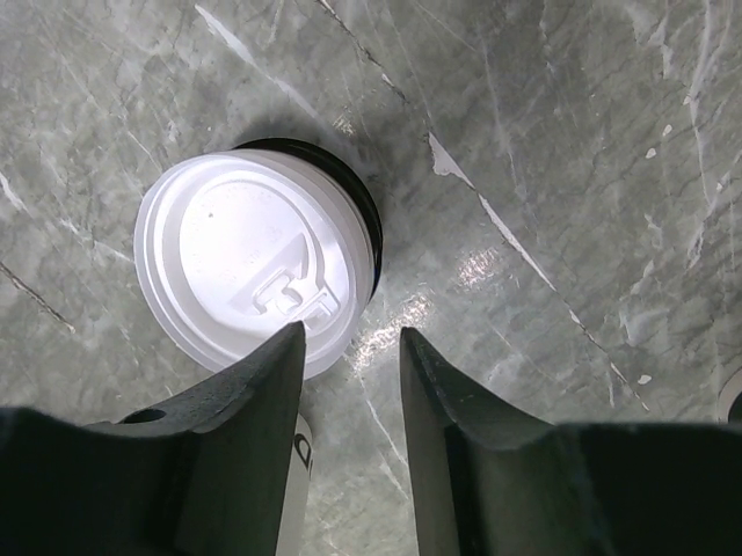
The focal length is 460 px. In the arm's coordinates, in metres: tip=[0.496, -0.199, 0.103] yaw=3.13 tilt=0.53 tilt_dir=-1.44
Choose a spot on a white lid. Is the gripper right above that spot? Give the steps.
White lid: at (251, 242)
Spot straight below the gripper: (357, 312)
Gap right in the picture ≈ -0.038 m
Gap up in the picture ≈ 0.025 m
Picture right, in the arm's axes = (cos(yaw), sin(yaw)) = (cos(3.13), sin(3.13)) = (-1.000, 0.012)
Picture up, in the arm's axes = (-sin(yaw), cos(yaw)) = (-0.012, -1.000)
Move = gap right × picture right + gap up × picture up = -0.038 × (-1.000, 0.012) + 0.025 × (-0.012, -1.000) = (0.038, -0.025) m
New position = tip + move = (0.496, -0.199) + (0.038, -0.025) = (0.534, -0.224) m
Length of the move = √(0.038² + (-0.025)²) = 0.045 m
Lined up (within 0.02 m)? 0.045 ≥ 0.02, so no
